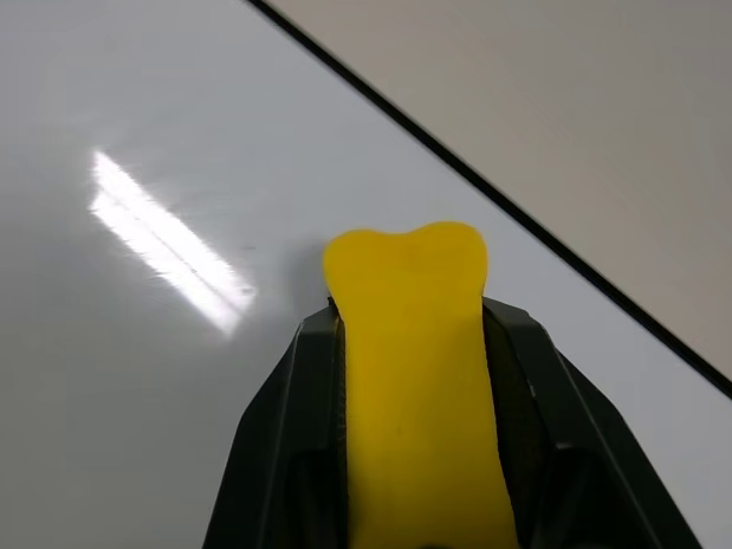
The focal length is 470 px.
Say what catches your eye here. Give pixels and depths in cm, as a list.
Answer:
- eraser (410,383): 7.8 cm

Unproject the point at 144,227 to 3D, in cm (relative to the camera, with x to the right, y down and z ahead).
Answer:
(-5.3, -1.1, 11.2)

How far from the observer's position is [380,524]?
0.223 feet

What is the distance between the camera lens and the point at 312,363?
7.1 centimetres

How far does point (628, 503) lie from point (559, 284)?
0.240 feet

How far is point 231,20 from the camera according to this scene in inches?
5.20

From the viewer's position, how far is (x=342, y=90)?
131mm

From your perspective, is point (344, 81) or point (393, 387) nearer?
point (393, 387)

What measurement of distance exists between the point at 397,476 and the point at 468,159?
0.089 meters

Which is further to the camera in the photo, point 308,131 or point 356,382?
point 308,131

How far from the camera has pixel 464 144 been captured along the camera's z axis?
0.131m

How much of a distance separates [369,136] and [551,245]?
57 mm

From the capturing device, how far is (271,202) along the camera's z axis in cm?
11.9

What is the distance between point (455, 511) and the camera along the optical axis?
0.226 ft

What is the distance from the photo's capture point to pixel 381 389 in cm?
7.8

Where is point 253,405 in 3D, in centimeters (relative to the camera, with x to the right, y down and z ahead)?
(-1.6, 1.9, 6.8)

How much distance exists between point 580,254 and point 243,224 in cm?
8.9
